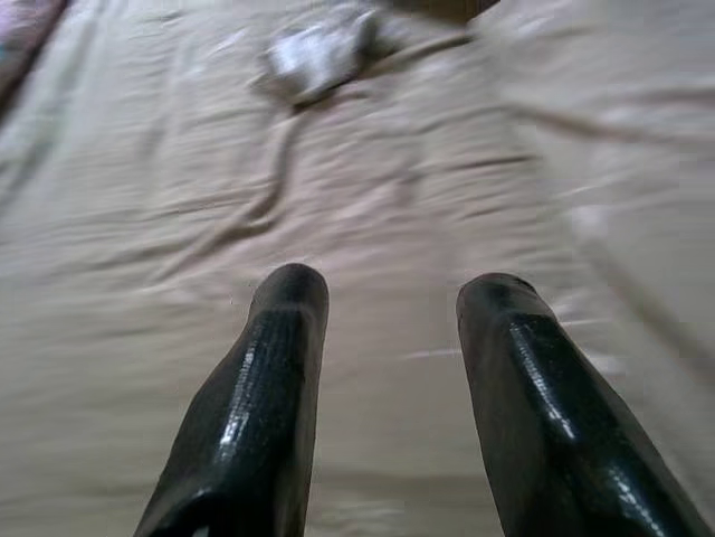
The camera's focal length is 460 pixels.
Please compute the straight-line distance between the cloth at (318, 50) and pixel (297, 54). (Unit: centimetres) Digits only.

2.8

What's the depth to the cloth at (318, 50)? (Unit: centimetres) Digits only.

57.0

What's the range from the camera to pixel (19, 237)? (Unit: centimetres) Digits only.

48.0

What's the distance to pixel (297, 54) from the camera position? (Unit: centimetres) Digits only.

57.6

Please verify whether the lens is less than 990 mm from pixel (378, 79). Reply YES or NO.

YES.

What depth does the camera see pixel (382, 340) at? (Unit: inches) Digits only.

13.6

